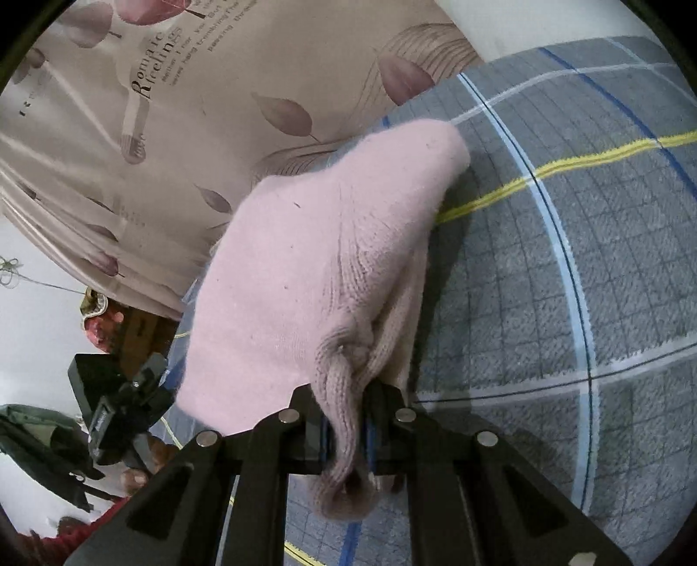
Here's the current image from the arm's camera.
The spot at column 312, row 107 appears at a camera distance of 273 mm.
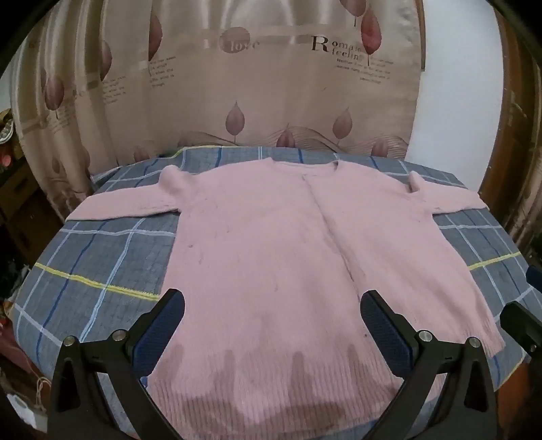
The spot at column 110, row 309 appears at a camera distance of 190 mm.
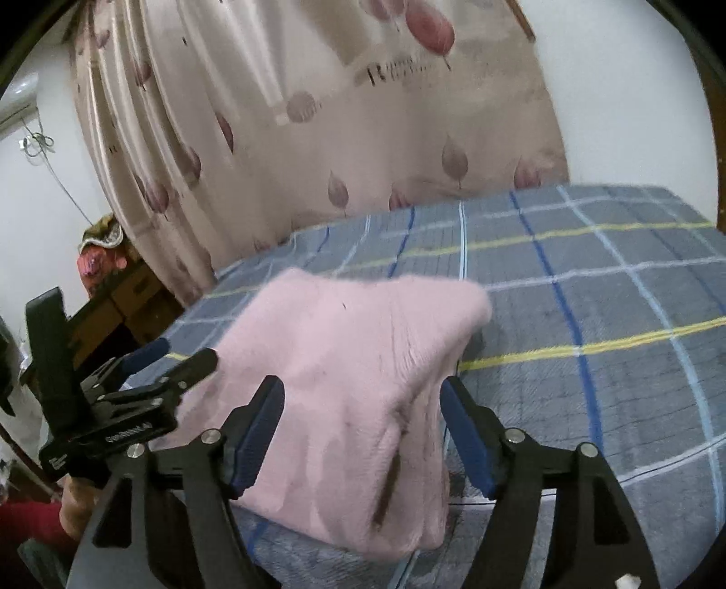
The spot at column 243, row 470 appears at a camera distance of 65 mm.
